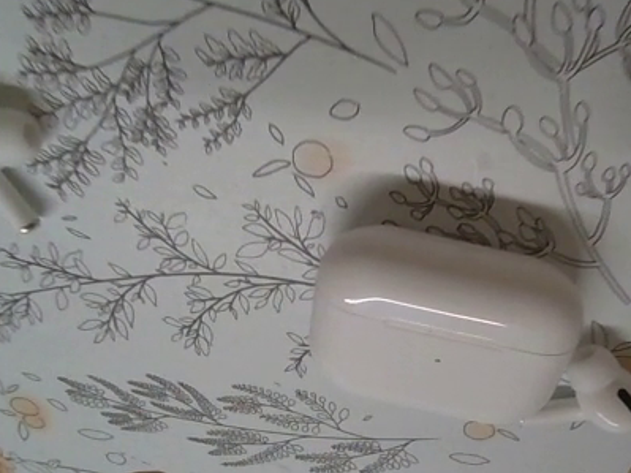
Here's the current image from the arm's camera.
<question>Estimate the distance that separates the case at pixel column 446, row 325 and the spot at pixel column 255, row 30. In mm, please. A rough figure will do. Answer in a sentence.</question>
<answer>Taking depth into account, the case at pixel column 446, row 325 and the spot at pixel column 255, row 30 are 71 mm apart.</answer>
<question>Estimate the distance that separates the spot at pixel column 361, row 408 and the spot at pixel column 522, row 201. In mm, please. A rough figure will do. Answer in a sentence.</question>
<answer>Taking depth into account, the spot at pixel column 361, row 408 and the spot at pixel column 522, row 201 are 77 mm apart.</answer>
<question>Estimate the distance that separates the spot at pixel column 302, row 18 and the spot at pixel column 188, row 351. In mm, please. A rough figure will do. Answer in a sentence.</question>
<answer>Taking depth into account, the spot at pixel column 302, row 18 and the spot at pixel column 188, row 351 are 96 mm apart.</answer>
<question>Estimate the distance that separates the spot at pixel column 269, row 84 and the spot at pixel column 298, row 173. In mm, please. A rough figure will do. Answer in a sentence.</question>
<answer>Taking depth into account, the spot at pixel column 269, row 84 and the spot at pixel column 298, row 173 are 20 mm apart.</answer>
<question>I want to know how far the case at pixel column 446, row 325 is from the camera. In mm, please. A rough figure will do. Answer in a sentence.</question>
<answer>The distance from the camera to the case at pixel column 446, row 325 comes out to 125 mm.</answer>
